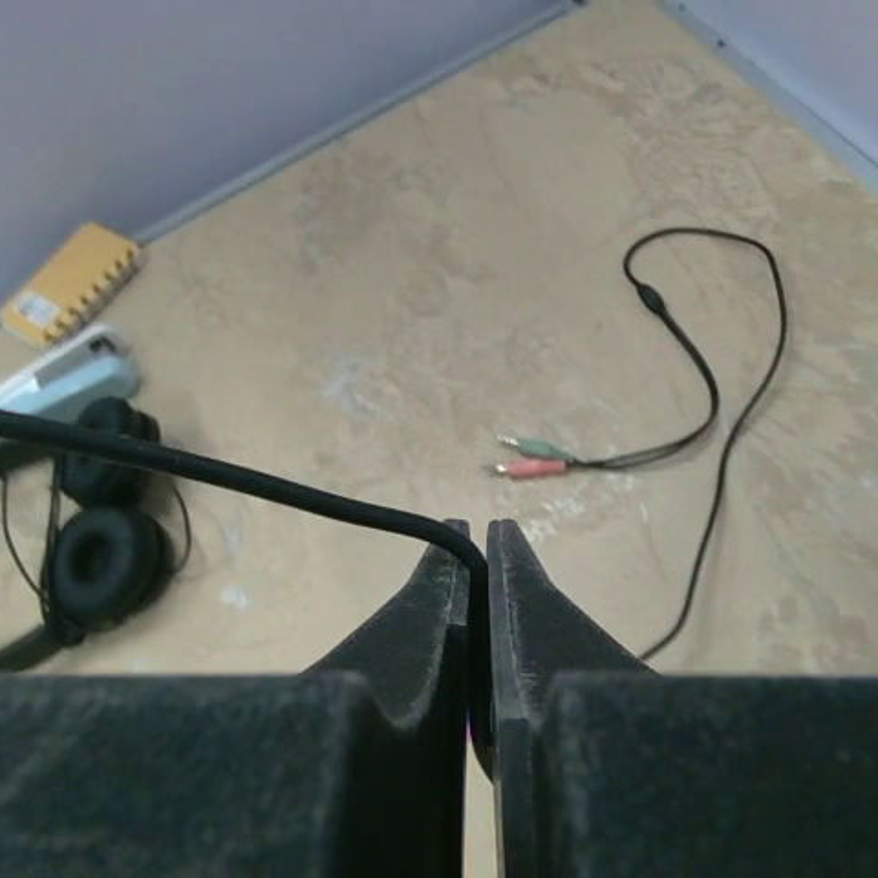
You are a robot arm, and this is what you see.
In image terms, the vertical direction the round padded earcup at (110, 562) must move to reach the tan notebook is up.
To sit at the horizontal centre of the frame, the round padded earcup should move right.
